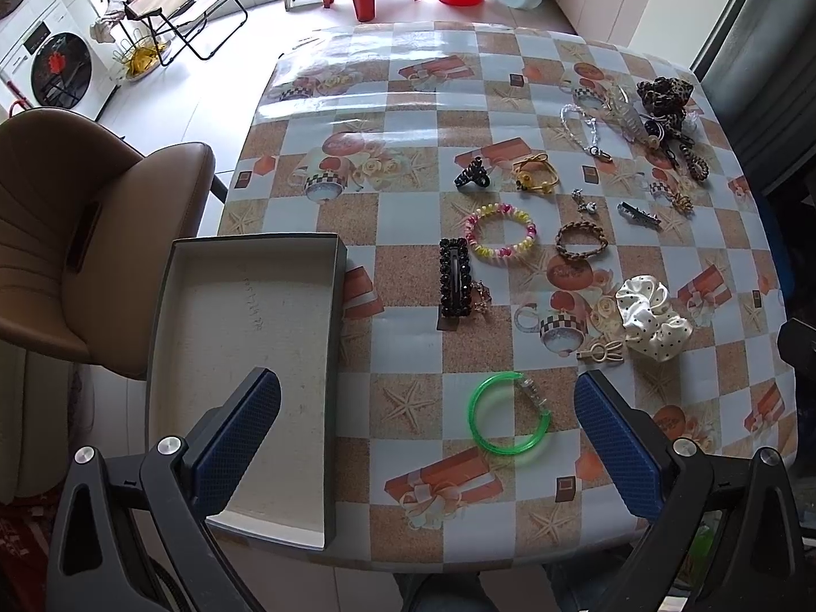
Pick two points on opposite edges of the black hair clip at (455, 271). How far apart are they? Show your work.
Physical size ~ 7.9 cm
Opposite edges: (455, 238), (455, 317)
Size in pixels = 317 - 238 = 79 px
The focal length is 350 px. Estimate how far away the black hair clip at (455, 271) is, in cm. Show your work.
Distance from the camera = focal length * physical size / size in pixels = 350 * 7.9 / 79 = 35.0 cm
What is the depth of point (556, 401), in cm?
29.3
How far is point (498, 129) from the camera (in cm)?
40.2
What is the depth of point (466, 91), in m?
0.425
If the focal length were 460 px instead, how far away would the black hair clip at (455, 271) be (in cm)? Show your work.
Distance from the camera = focal length * physical size / size in pixels = 460 * 7.9 / 79 = 46.0 cm
